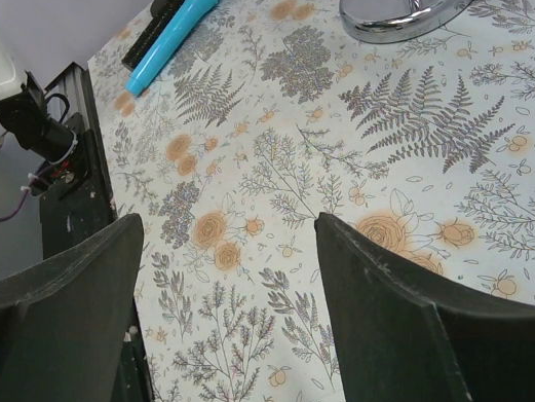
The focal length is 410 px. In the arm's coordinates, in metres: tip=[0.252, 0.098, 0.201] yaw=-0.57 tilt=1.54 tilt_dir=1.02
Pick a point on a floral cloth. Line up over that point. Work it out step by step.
Floral cloth: at (278, 120)
Going straight down, the gripper lands at: (375, 344)
Offset right in the picture ≈ -0.054 m
Offset up in the picture ≈ 0.241 m
Picture right, in the arm's axes = (cos(yaw), sin(yaw)) = (cos(-0.57), sin(-0.57)) = (0.842, -0.540)
Picture up, in the arm's axes = (-sin(yaw), cos(yaw)) = (0.540, 0.842)
Move = offset right × picture right + offset up × picture up = -0.054 × (0.842, -0.540) + 0.241 × (0.540, 0.842) = (0.085, 0.232) m
Target = tip + move = (0.252, 0.098) + (0.085, 0.232) = (0.337, 0.330) m
Distance to move = √(0.085² + 0.232²) = 0.247 m
Lined up before the move (within 0.02 m)? 0.247 ≥ 0.02, so no
